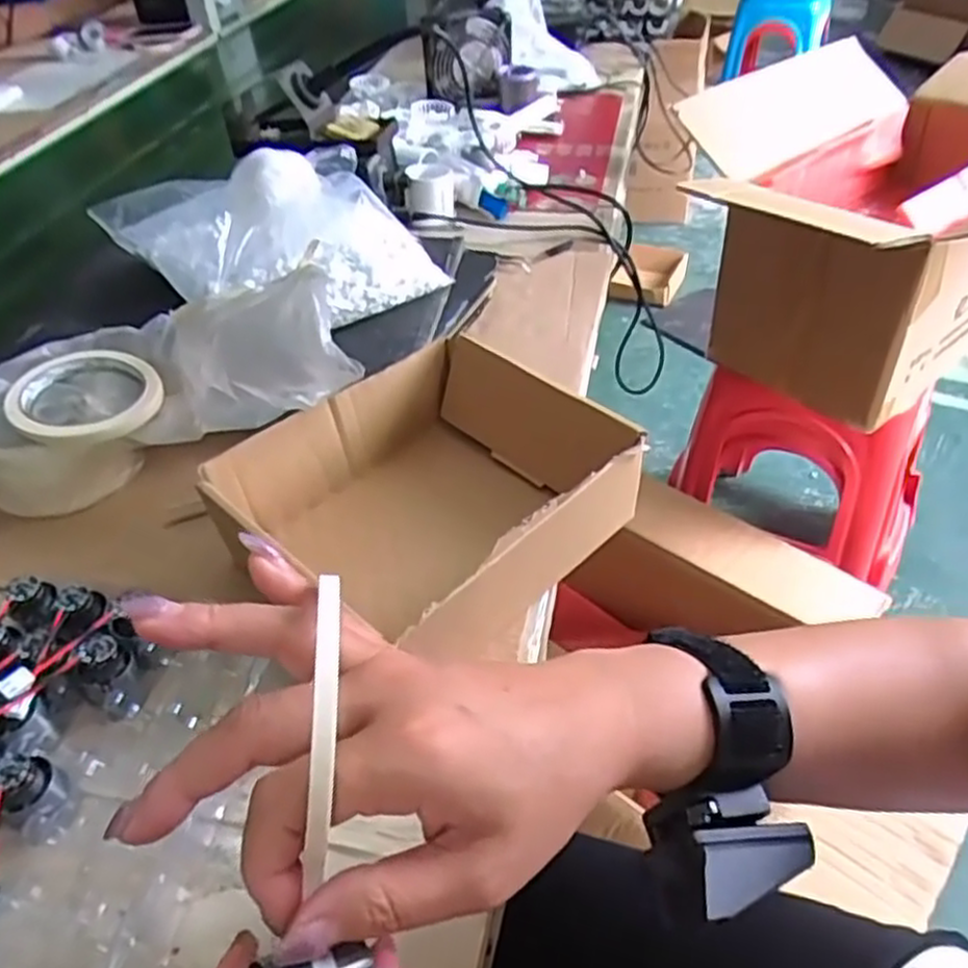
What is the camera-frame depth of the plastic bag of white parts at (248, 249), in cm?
60.0
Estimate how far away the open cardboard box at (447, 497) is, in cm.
48.5
